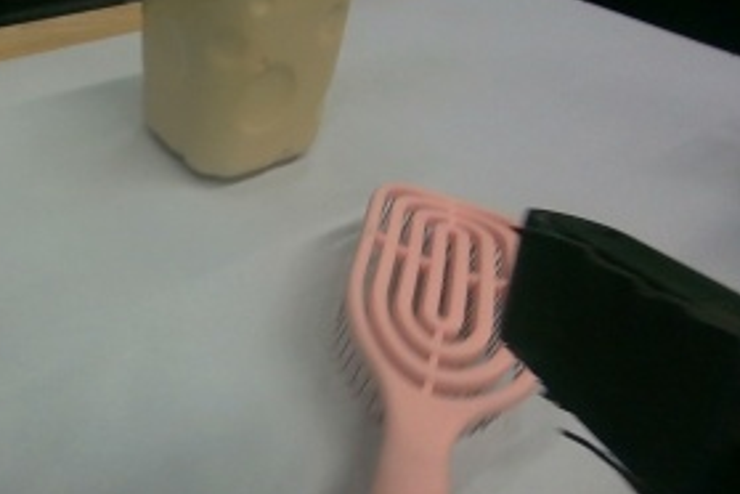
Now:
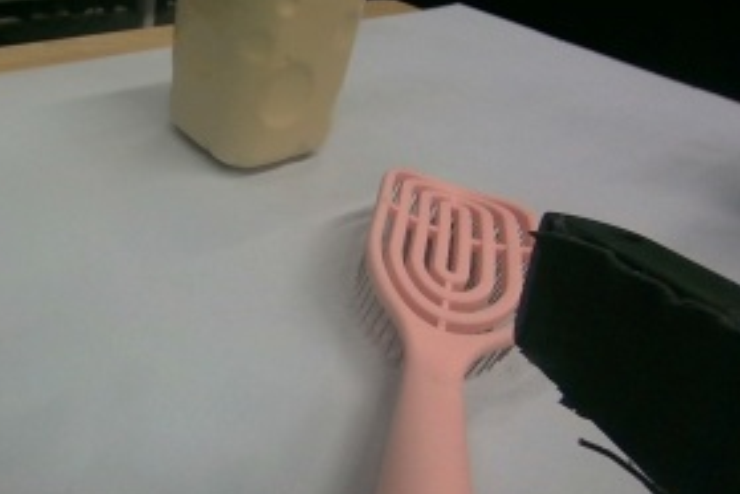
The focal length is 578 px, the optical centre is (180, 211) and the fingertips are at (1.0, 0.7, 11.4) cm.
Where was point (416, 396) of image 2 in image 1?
[396, 479]
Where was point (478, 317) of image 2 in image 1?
[472, 374]
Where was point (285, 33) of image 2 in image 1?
[259, 33]
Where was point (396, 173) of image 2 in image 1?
[387, 190]
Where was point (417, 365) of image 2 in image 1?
[398, 438]
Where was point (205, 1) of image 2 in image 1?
out of view
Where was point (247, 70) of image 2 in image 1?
[220, 76]
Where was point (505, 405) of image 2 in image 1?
[499, 470]
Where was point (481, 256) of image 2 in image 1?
[478, 295]
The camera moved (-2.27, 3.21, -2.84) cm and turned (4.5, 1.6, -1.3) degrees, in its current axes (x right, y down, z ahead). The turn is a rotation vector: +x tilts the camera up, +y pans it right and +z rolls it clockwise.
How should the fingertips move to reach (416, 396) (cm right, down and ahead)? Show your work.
In image 1: (396, 479)
Lens distortion: small
With the camera's turn undone = (396, 479) rotated by (-4.5, -1.6, 1.3) degrees = (379, 538)
Disparity in y = 538 − 396 = 142 px
Pixels from centre = 538 − 211 = 327 px
Depth = (focal length × move down − pixels from centre × move ahead) / disparity = (578 × 3.21 − 327 × (-2.84)) / 142 = (1855.38 − (-928.68)) / 142 = 2784.06 / 142 = 19.6 cm
Right of the camera = (x − centre x) × depth / focal length = (416 − 180) × 19.6 / 578 = 8.0 cm
Down from the camera = (y − centre y) × depth / focal length = (396 − 211) × 19.6 / 578 = 6.3 cm
Offset = (right, down, depth) − fingertips = (8.0, 6.3, 19.6) − (1.0, 0.7, 11.4) = (7.0, 5.6, 8.2) cm
Would closing now pinch that exact spot? no
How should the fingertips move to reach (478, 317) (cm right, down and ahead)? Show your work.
In image 1: (472, 374)
Lens distortion: small
With the camera's turn undone = (472, 374) rotated by (-4.5, -1.6, 1.3) degrees = (455, 428)
Disparity in y = 428 − 317 = 111 px
Pixels from centre = 428 − 211 = 217 px
Depth = (focal length × move down − pixels from centre × move ahead) / disparity = (578 × 3.21 − 217 × (-2.84)) / 111 = (1855.38 − (-616.28)) / 111 = 2471.66 / 111 = 22.3 cm
Right of the camera = (x − centre x) × depth / focal length = (478 − 180) × 22.3 / 578 = 11.5 cm
Down from the camera = (y − centre y) × depth / focal length = (317 − 211) × 22.3 / 578 = 4.1 cm
Offset = (right, down, depth) − fingertips = (11.5, 4.1, 22.3) − (1.0, 0.7, 11.4) = (10.5, 3.4, 10.9) cm
Would closing now pinch that exact spot? no
